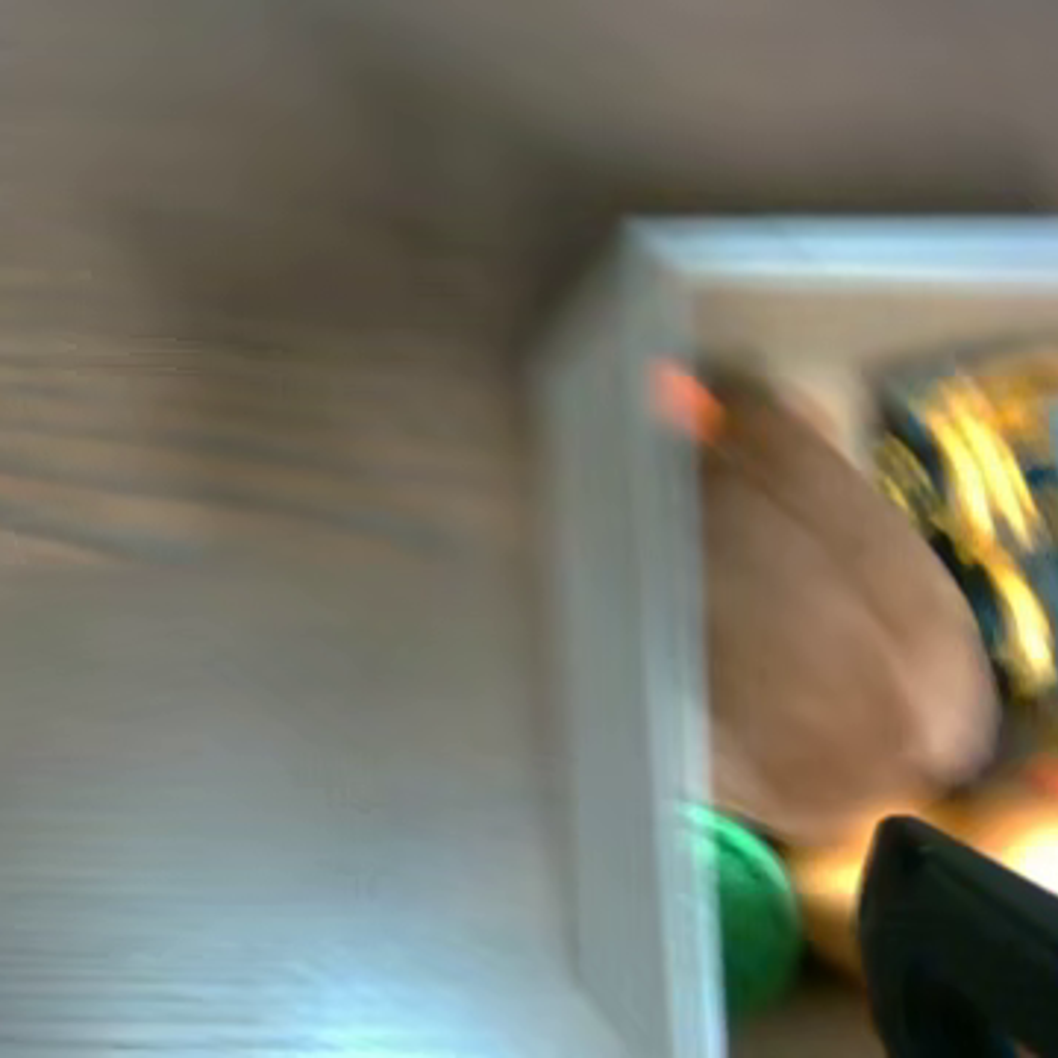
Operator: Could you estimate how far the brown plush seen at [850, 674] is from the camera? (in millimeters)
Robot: In this image, the depth of the brown plush seen at [850, 674] is roughly 207mm.
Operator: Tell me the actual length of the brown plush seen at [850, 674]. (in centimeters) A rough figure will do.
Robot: At full length, the brown plush seen at [850, 674] measures close to 9cm.
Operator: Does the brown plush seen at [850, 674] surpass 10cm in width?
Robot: No
